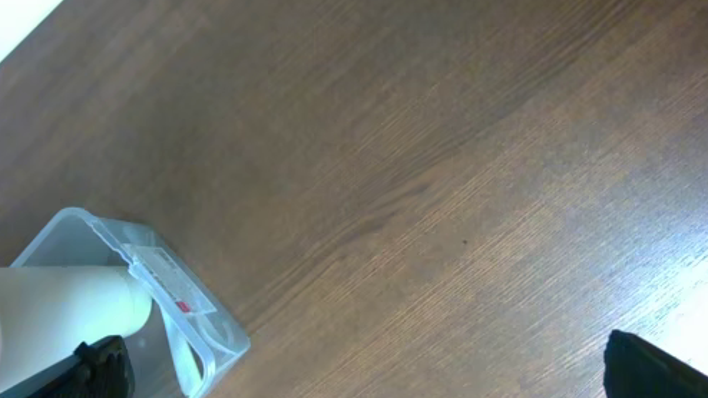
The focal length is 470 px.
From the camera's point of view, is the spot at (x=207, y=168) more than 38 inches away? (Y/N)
N
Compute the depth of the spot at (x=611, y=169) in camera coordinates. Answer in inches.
15.1
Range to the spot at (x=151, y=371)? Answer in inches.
17.6
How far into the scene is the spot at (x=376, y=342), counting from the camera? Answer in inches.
16.1
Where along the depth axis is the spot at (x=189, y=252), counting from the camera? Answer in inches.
17.8
